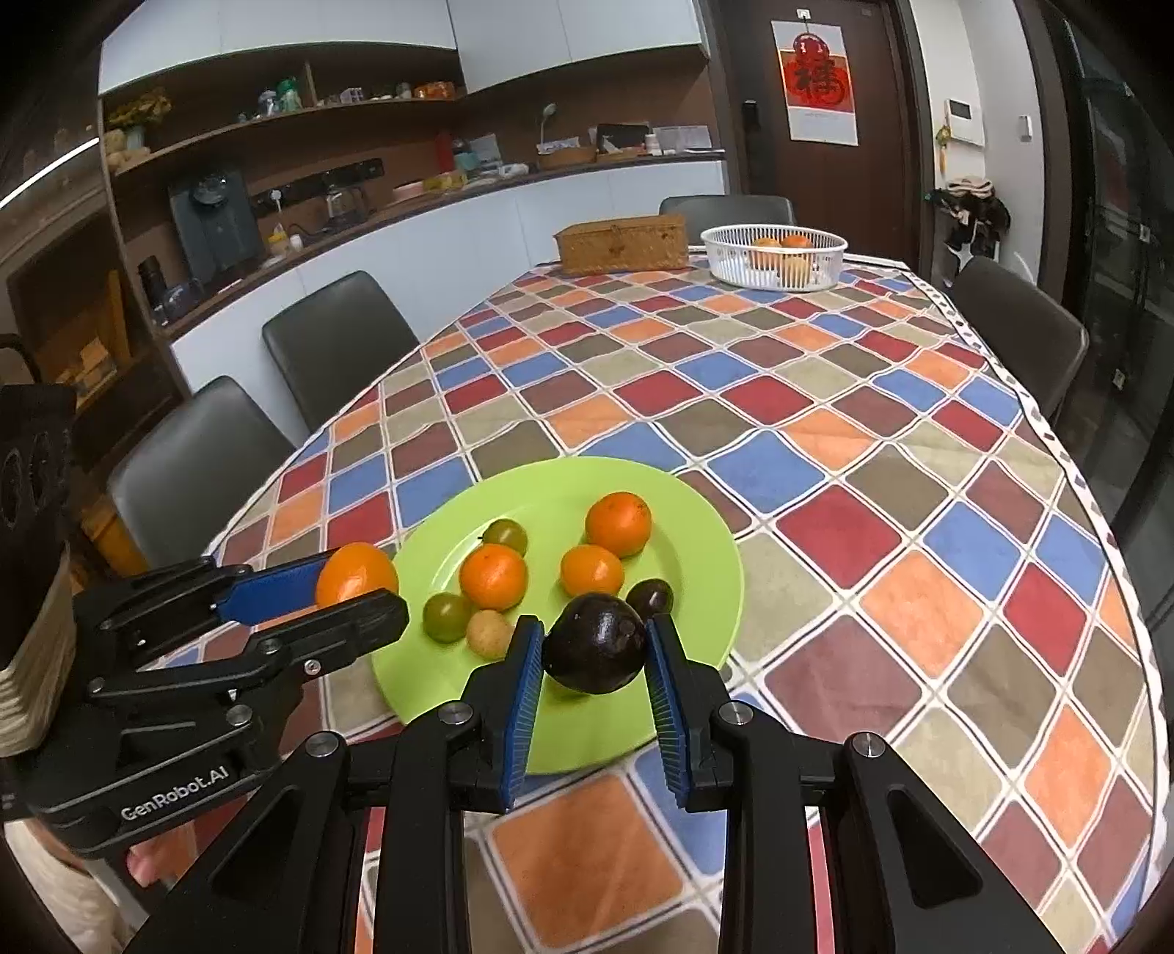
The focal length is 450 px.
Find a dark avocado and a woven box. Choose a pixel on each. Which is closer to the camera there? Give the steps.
Dark avocado: at (596, 644), depth: about 11.2 cm
Woven box: at (621, 246), depth: about 76.6 cm
Comparison: 11.2 < 76.6
Answer: dark avocado
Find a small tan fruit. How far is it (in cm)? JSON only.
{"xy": [490, 633], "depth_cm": 22.3}
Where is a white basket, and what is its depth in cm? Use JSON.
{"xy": [771, 276], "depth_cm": 62.2}
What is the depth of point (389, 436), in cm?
46.4
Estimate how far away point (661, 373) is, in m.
0.452
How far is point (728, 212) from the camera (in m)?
0.957
